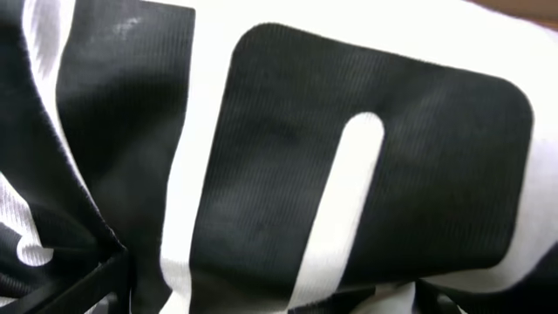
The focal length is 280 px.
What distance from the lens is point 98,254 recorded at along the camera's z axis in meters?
0.087

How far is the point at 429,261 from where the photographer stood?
0.071 metres

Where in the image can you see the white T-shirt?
[212,87]

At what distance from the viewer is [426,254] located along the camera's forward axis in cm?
7.0

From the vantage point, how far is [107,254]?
8.3 centimetres

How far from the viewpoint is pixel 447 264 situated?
0.230 feet

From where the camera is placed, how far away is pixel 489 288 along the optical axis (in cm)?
6.5

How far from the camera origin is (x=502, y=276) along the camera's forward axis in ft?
0.220
